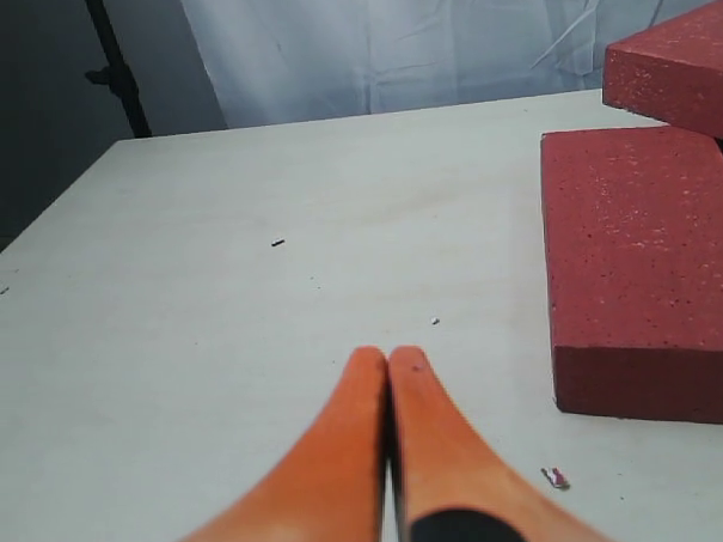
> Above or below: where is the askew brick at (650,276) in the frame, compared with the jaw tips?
The askew brick at (650,276) appears above the jaw tips in the frame.
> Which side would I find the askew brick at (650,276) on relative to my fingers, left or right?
Going by the photo, right.
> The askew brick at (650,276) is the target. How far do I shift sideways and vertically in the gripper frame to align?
Move 14.4 cm right and 6.1 cm down.
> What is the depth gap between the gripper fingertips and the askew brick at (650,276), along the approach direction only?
That'd be 19.1 cm.
